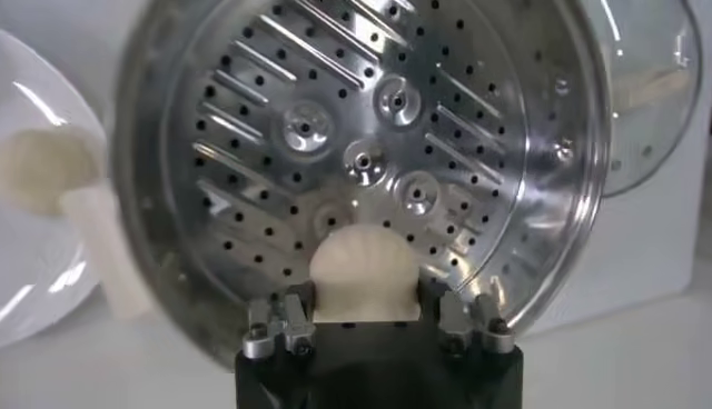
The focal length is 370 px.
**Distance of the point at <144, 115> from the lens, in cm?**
19.3

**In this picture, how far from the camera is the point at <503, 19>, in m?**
0.264

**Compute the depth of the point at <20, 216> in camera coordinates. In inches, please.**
14.0

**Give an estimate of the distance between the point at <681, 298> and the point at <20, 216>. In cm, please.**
92.3

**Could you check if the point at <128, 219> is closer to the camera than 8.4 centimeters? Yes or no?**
no

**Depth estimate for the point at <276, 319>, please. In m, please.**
0.167

